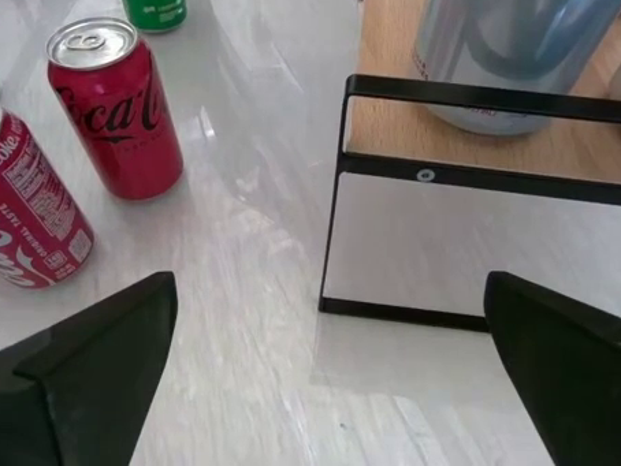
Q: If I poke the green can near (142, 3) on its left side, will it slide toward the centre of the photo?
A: yes
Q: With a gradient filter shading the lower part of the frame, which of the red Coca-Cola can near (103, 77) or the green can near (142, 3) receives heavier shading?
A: the red Coca-Cola can
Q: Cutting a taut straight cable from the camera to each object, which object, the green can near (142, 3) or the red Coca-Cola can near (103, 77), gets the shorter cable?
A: the red Coca-Cola can
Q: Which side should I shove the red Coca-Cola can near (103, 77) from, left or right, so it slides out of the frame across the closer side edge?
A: right
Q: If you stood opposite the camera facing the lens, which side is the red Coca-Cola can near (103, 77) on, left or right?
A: right
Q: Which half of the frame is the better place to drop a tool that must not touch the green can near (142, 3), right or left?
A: right
